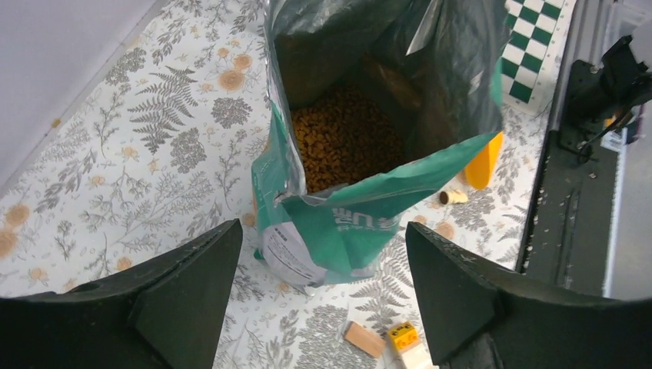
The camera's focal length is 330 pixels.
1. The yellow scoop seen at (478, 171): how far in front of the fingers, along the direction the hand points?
Still 25.1 centimeters.
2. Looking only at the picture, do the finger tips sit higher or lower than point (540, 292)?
The finger tips are higher in the picture.
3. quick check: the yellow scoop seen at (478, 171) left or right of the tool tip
From what I can see, right.
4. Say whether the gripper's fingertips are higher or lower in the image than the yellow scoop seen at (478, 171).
The gripper's fingertips are lower in the image.
